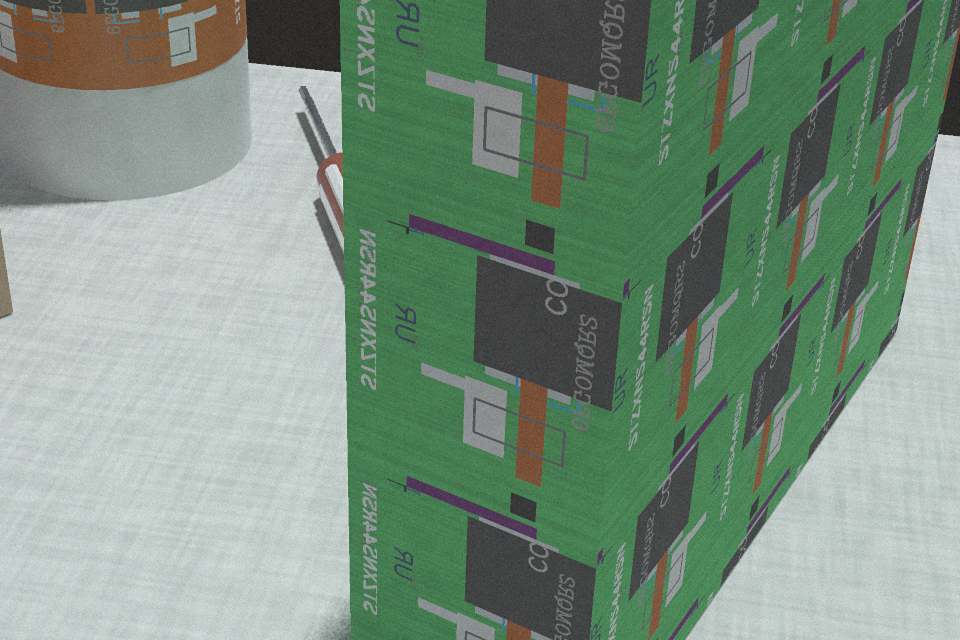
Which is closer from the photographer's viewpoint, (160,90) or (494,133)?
(494,133)

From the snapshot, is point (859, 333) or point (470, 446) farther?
point (859, 333)

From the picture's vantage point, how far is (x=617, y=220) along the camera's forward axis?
248 millimetres

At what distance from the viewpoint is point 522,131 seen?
0.818 feet

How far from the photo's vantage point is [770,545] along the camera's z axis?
389mm

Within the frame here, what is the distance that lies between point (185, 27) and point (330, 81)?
0.111m

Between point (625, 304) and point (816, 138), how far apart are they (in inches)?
3.59

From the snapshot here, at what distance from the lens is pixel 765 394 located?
0.355 meters

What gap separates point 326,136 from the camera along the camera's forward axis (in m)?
0.544

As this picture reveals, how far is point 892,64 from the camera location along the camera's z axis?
0.364 m

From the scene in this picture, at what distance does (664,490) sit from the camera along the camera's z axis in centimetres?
30.9

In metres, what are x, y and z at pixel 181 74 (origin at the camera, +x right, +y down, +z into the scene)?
(-0.097, -0.079, 0.509)

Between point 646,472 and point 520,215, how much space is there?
2.52 inches

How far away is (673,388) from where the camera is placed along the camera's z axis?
293 millimetres

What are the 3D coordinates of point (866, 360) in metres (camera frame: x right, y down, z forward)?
(0.109, 0.011, 0.444)

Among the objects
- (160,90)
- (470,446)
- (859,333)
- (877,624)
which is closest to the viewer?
(470,446)

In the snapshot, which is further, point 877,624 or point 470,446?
point 877,624

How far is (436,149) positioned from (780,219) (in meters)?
0.093

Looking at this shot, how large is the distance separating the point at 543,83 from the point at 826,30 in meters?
0.090

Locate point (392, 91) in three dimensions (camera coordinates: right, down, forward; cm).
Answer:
(-1.4, -3.8, 25.9)

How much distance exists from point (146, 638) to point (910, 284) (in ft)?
0.873

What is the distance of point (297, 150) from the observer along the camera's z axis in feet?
1.831

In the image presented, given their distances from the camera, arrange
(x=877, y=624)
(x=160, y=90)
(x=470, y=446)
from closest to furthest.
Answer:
1. (x=470, y=446)
2. (x=877, y=624)
3. (x=160, y=90)
